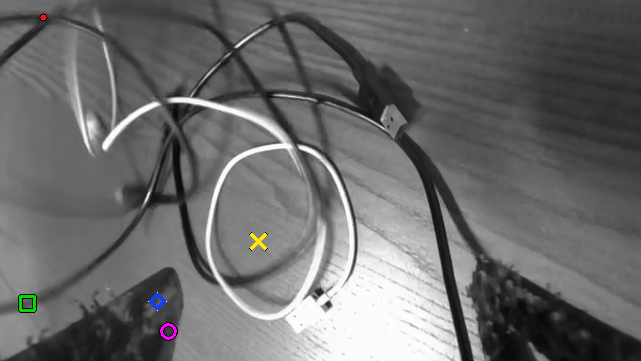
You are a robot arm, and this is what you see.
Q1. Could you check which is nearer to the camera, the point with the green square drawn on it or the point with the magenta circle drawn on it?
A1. point with the magenta circle drawn on it

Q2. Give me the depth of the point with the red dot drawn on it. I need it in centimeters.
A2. 35.0

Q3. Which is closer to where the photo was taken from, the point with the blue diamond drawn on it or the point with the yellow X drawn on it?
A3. point with the blue diamond drawn on it

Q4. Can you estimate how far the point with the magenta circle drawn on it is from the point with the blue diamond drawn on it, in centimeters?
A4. 1.2

